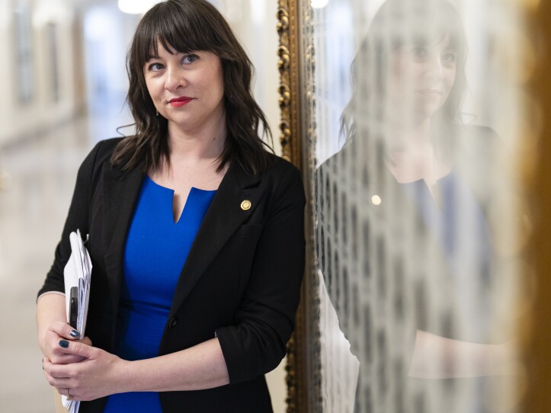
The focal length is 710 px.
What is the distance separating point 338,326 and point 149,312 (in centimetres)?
42

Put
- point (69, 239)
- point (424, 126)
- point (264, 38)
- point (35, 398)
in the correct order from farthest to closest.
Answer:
1. point (35, 398)
2. point (264, 38)
3. point (69, 239)
4. point (424, 126)

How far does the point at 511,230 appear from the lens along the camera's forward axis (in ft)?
2.33

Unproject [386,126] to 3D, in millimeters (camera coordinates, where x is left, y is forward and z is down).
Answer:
(-166, 1065, -120)

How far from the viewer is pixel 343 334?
1.47 metres

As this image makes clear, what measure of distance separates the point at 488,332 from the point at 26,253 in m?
6.74

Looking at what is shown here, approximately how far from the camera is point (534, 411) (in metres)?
0.70

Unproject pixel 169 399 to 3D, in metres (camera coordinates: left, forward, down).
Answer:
(0.23, 1.55, 0.42)

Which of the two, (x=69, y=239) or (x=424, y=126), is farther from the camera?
(x=69, y=239)

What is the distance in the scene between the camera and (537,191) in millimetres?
672

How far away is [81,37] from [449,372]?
13128 millimetres

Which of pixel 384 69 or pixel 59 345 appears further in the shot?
pixel 59 345

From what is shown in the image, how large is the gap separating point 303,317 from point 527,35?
1547mm

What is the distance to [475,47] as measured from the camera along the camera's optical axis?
75 centimetres

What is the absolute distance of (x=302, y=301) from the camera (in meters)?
2.15

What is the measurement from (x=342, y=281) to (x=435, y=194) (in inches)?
22.8

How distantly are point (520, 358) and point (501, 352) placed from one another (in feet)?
0.09

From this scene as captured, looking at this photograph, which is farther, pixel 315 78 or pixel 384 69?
pixel 315 78

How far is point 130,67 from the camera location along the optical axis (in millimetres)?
1704

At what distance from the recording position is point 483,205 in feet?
2.49

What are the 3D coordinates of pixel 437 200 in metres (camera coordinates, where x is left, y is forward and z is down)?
(-0.20, 0.87, -0.01)

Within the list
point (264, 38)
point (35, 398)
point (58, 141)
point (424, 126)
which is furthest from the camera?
point (58, 141)

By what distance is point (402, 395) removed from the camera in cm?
104
